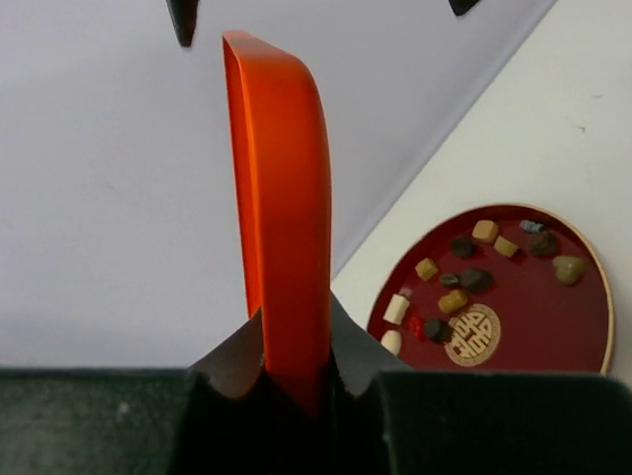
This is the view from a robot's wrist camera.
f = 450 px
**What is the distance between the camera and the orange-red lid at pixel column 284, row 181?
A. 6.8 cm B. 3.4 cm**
A. 6.8 cm

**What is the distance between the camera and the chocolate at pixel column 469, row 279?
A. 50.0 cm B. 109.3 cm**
A. 50.0 cm

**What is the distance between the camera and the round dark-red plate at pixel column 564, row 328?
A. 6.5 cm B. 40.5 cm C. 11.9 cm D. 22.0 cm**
B. 40.5 cm

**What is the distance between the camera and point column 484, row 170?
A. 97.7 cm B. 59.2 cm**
B. 59.2 cm

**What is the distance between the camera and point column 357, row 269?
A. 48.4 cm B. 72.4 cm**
B. 72.4 cm

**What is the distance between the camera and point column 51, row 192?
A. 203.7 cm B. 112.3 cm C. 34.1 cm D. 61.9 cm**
D. 61.9 cm

